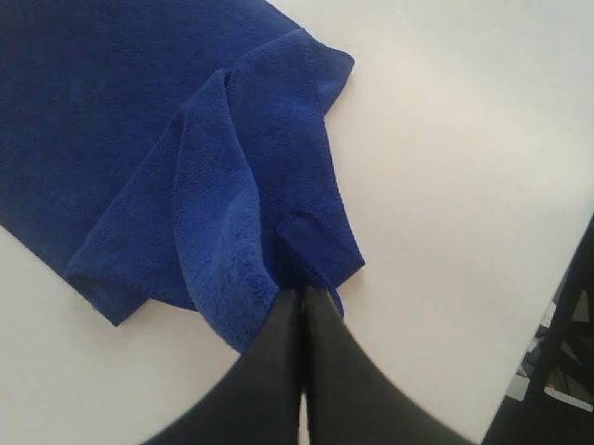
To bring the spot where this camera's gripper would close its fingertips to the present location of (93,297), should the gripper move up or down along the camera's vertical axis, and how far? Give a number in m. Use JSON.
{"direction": "down", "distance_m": 0.030}

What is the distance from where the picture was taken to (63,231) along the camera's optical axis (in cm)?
30.9

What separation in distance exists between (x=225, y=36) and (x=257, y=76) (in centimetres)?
6.1

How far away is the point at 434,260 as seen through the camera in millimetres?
362

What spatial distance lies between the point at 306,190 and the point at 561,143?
268 mm

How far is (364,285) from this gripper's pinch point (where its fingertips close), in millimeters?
231

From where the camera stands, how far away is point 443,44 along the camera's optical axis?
455 millimetres

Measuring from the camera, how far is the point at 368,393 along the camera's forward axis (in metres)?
0.07

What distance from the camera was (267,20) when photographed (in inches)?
15.85

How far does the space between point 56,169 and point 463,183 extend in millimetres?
322

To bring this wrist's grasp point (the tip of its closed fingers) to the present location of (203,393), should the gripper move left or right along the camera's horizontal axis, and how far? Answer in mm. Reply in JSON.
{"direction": "left", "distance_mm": 60}

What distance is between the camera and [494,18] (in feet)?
1.60

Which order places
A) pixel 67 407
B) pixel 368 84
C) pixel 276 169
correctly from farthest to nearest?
1. pixel 368 84
2. pixel 276 169
3. pixel 67 407

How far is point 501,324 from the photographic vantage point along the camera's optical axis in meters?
0.35

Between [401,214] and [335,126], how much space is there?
9.4 centimetres

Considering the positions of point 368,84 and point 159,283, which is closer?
point 159,283

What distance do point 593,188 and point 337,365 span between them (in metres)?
0.43

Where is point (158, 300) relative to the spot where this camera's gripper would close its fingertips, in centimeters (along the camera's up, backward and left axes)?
(-3.5, -18.9, 9.4)

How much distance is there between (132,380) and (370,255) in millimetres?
187

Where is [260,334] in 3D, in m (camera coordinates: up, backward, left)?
(-0.026, -0.092, 0.007)

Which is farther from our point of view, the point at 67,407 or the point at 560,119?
the point at 560,119

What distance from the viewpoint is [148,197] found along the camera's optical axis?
32.6 centimetres

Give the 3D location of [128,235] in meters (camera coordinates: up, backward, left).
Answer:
(-0.022, -0.312, 0.114)

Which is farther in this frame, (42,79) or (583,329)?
(583,329)

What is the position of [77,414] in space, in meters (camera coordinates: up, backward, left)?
(-0.127, -0.276, 0.130)

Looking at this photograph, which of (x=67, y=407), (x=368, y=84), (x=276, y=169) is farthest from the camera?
(x=368, y=84)

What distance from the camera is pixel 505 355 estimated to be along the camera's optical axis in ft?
1.13
